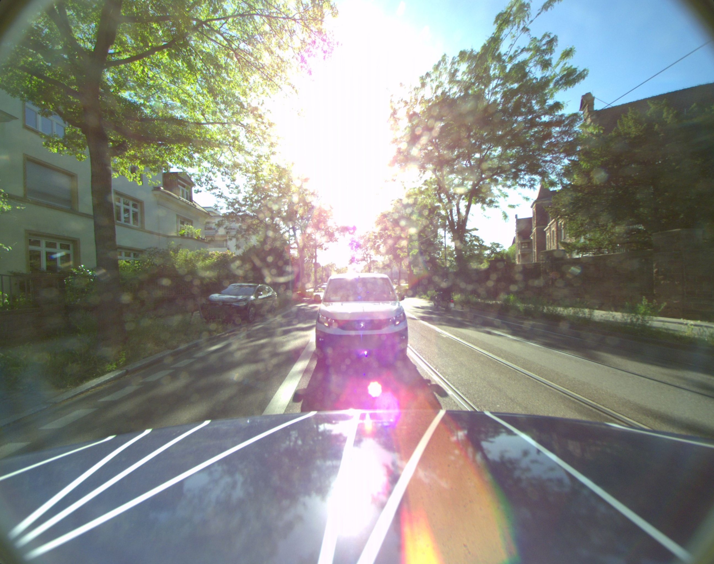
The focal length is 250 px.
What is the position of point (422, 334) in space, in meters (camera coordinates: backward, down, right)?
(-7.82, 1.55, 2.00)

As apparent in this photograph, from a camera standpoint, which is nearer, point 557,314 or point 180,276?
point 557,314

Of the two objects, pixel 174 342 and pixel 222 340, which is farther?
pixel 222 340

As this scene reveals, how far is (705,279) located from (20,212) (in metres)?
24.2

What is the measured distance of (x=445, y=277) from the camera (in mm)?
25509

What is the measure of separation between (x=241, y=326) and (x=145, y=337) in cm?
433

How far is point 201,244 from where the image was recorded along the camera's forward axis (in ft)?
67.9

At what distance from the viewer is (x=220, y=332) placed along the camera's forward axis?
27.6 ft

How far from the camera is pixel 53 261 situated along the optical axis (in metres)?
13.2

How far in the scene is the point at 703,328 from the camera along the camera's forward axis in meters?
6.99

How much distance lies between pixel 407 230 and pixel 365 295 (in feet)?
68.5

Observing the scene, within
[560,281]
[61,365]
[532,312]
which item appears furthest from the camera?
[560,281]

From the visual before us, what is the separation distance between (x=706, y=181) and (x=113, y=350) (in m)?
21.2

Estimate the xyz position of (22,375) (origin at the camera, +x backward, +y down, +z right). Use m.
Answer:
(-3.97, 1.43, -5.32)

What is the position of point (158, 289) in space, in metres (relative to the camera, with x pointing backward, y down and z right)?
(-11.68, 0.20, -9.32)

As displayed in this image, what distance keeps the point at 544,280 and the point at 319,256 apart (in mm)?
34404

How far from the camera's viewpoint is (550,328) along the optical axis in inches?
328

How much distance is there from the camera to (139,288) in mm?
10012

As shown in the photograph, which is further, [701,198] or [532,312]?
[701,198]

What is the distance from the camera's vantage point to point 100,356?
5.14m

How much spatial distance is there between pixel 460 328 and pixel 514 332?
1.63m

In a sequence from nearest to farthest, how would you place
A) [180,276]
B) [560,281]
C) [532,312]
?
[532,312] < [560,281] < [180,276]

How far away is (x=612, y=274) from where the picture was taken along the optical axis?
9.77 m
